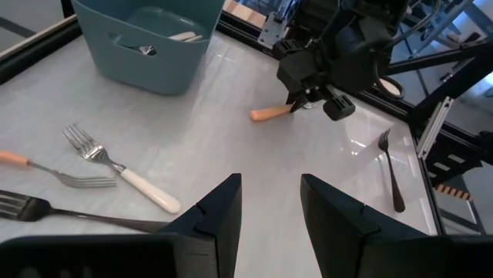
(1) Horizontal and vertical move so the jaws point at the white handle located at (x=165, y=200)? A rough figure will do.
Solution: 118 mm to the left; 124 mm down.
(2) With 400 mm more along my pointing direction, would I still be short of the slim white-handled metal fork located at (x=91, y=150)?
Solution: No.
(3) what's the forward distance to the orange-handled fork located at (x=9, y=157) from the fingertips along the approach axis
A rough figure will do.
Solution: 154 mm.
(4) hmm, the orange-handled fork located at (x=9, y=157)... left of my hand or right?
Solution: Left.
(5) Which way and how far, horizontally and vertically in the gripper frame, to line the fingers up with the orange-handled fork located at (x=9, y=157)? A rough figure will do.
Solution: 276 mm to the left; 55 mm down.
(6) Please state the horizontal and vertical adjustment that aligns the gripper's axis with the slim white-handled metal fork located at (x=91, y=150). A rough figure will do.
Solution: 212 mm to the left; 63 mm down.
